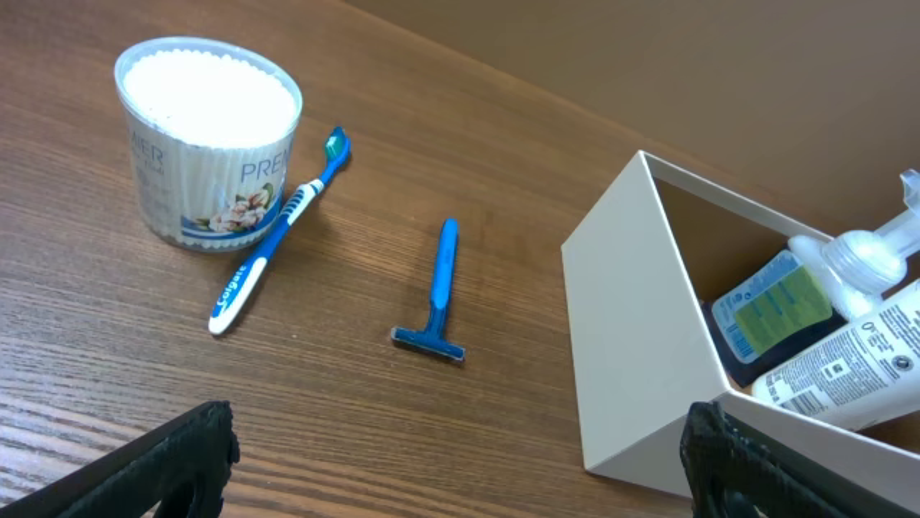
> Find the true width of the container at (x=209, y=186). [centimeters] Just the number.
7.5
